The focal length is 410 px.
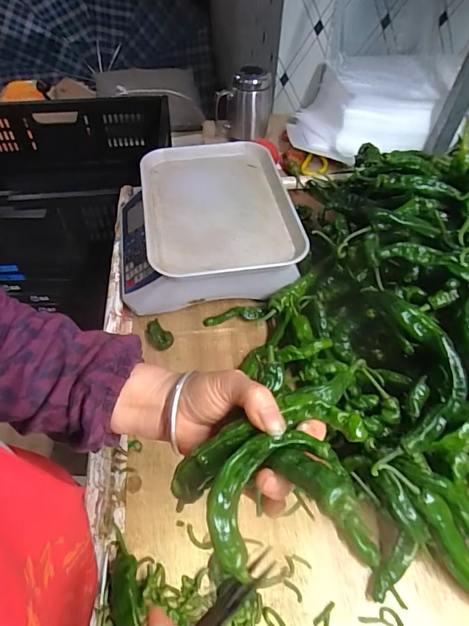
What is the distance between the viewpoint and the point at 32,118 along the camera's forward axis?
1.029 meters

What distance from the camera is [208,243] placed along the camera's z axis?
57.3 cm

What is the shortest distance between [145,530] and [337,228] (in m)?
0.447

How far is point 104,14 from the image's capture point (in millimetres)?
1626

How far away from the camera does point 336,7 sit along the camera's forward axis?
2.506 feet

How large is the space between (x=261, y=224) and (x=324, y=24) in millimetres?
508

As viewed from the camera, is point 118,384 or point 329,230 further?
point 329,230

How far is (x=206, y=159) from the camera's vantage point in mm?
678

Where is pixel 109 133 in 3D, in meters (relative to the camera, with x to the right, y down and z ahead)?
(-0.353, -0.508, 1.096)

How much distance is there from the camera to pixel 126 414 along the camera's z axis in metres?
0.342

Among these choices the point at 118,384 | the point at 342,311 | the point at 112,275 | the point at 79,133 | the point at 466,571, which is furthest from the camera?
the point at 79,133

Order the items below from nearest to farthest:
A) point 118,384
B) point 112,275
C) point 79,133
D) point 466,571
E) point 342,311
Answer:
point 118,384 → point 466,571 → point 342,311 → point 112,275 → point 79,133

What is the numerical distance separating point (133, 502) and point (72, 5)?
202.2 centimetres

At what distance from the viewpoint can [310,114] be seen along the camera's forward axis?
2.909 ft

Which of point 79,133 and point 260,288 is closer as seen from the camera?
point 260,288

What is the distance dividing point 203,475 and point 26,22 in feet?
7.015

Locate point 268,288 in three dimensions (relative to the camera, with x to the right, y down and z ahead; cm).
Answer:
(4.8, -3.8, 60.6)

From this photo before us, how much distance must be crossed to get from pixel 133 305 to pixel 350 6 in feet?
2.353

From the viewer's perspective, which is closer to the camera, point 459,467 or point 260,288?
point 459,467

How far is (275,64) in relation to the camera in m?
0.846

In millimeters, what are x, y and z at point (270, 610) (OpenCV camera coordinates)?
(33, 282, 436)

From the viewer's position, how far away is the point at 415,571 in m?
0.458

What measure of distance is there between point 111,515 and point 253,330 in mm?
288
